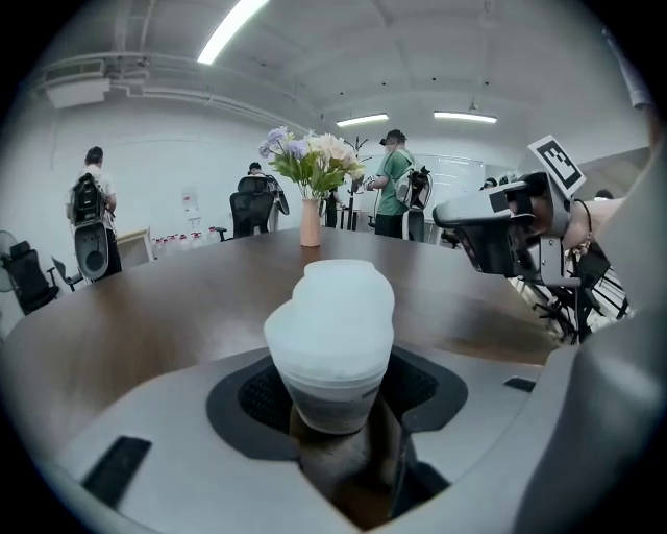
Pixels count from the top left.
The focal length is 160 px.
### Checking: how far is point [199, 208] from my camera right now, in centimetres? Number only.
209.1

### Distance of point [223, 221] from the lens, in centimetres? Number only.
251.9

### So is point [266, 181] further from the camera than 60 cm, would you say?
yes

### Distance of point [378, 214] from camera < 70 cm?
no

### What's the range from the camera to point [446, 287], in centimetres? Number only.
24.3

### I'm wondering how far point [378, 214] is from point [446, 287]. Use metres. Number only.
1.324

